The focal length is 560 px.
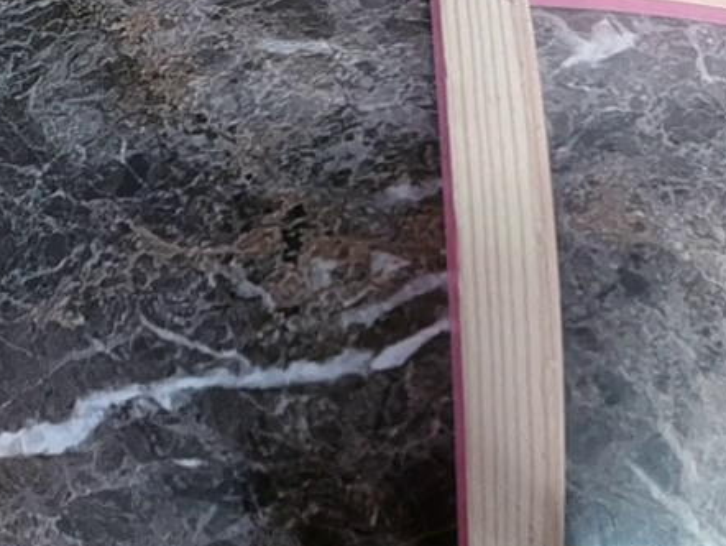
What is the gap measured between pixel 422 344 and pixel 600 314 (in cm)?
3.7

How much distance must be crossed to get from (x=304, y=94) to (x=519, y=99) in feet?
0.145

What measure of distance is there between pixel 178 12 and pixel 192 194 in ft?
0.149

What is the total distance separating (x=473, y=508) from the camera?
0.316 feet

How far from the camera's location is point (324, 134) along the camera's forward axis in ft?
0.374

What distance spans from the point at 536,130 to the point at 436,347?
0.047 m

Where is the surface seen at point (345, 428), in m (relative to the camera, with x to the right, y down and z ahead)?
(-0.004, 0.031, 0.109)

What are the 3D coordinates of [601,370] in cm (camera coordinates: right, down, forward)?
(4.9, 2.0, 10.6)

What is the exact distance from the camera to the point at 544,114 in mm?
111

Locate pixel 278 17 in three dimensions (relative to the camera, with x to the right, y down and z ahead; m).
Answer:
(-0.020, -0.057, 0.117)

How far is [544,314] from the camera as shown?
10.0 cm

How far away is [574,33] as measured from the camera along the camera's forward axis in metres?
0.112

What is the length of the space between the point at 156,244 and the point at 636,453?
0.363 feet

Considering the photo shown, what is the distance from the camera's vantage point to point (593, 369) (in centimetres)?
10.7

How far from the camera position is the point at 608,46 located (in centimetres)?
11.1

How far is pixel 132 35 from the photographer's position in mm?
119

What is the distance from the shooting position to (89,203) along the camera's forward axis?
11.7cm

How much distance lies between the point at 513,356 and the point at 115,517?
0.094m
